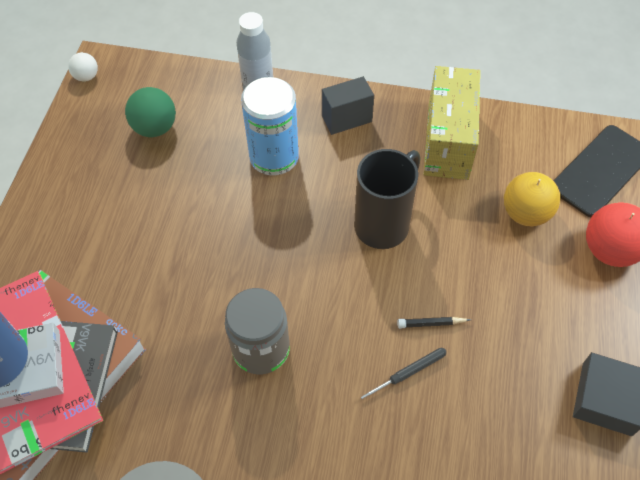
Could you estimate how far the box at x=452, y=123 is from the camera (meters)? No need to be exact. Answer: 0.95
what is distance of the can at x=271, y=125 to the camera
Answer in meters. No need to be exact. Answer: 0.91
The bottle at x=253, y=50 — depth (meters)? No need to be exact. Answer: 1.00
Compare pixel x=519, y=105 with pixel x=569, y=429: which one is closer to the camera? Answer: pixel x=569, y=429
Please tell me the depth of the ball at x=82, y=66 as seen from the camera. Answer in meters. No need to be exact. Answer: 1.06
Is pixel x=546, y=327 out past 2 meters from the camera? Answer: nope
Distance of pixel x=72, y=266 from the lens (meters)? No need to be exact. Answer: 0.94
